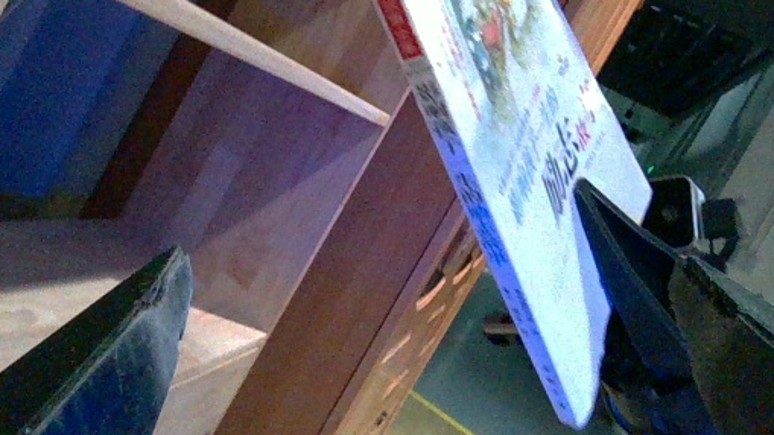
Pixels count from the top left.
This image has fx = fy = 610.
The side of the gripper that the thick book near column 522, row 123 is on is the right.
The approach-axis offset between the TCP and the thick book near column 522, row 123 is 120 mm.
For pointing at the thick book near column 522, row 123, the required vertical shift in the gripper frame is down.
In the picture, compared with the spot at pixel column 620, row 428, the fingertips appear higher.
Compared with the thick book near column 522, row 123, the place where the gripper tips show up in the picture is lower.
